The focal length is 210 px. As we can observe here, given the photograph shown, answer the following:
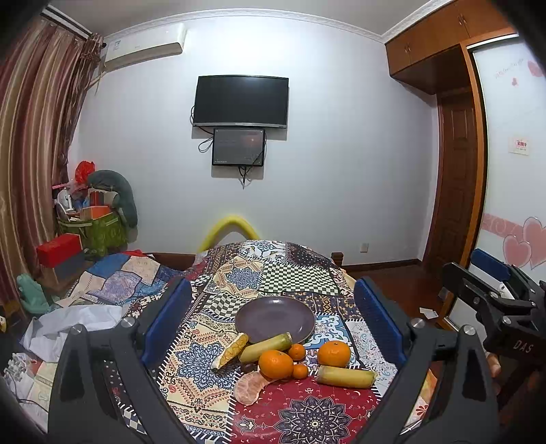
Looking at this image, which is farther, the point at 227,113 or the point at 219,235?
the point at 219,235

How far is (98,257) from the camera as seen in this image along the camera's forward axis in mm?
1148

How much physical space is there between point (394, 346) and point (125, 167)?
6.563 feet

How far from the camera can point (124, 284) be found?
0.799 metres

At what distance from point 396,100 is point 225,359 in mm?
2330

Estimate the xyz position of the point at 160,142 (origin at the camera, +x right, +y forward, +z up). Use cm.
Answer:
(-93.4, 146.3, 63.8)

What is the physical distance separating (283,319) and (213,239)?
1.316m

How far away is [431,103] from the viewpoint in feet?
5.315

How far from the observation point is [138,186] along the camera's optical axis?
4.966 ft

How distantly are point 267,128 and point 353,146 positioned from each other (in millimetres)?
751

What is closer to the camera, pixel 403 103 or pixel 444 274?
pixel 444 274

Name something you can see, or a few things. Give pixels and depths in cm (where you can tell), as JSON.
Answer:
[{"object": "patchwork cloth", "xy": [300, 413]}, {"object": "plate", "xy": [275, 319], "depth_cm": 49.4}]

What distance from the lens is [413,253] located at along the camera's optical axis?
6.805ft

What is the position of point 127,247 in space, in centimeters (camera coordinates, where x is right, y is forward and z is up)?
(-137.9, 162.0, -25.9)

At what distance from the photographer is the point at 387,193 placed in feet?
5.959

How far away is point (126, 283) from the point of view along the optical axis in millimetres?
806

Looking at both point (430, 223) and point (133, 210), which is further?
point (430, 223)

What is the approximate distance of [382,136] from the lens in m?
1.665
